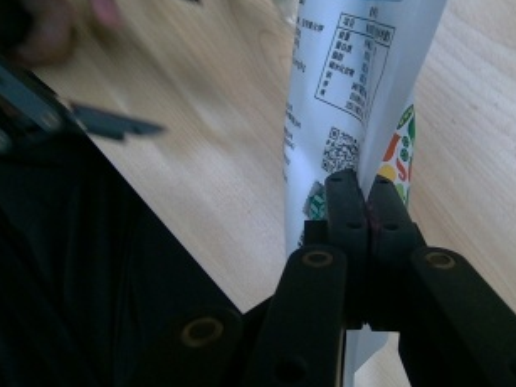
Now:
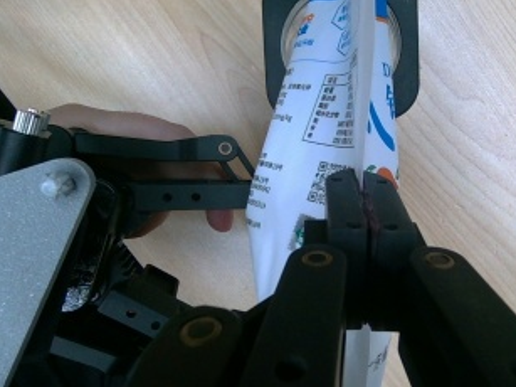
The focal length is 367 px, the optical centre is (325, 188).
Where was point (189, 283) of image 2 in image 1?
[190, 213]
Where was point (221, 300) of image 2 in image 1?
[224, 228]
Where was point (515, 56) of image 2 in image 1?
out of view
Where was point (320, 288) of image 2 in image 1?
on the gripper
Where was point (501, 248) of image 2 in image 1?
out of view
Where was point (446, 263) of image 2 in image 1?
on the gripper
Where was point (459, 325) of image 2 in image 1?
on the gripper
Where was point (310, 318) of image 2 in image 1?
on the gripper
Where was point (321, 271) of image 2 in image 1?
on the gripper
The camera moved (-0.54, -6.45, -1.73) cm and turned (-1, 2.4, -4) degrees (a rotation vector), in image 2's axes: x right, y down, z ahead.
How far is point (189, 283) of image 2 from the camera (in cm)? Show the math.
In image 1: (190, 213)
Lens distortion: small
Corrected for the turn = (190, 213) rotated by (1, -2.4, 4) degrees = (171, 197)
Parallax in y = 197 - 283 = -86 px
Pixels from centre = 197 - 188 = 9 px
Depth = (focal length * move down - pixels from centre * move ahead) / parallax = (367 * (-6.45) - 9 * (-1.73)) / (-86) = (-2367.15 - (-15.57)) / (-86) = -2351.58 / (-86) = 27.3 cm
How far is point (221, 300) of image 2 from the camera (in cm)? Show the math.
In image 1: (224, 228)
Lens distortion: small
Corrected for the turn = (224, 228) rotated by (1, -2.4, 4) degrees = (205, 214)
Parallax in y = 214 - 300 = -86 px
Pixels from centre = 214 - 188 = 26 px
Depth = (focal length * move down - pixels from centre * move ahead) / parallax = (367 * (-6.45) - 26 * (-1.73)) / (-86) = (-2367.15 - (-44.98)) / (-86) = -2322.17 / (-86) = 27.0 cm
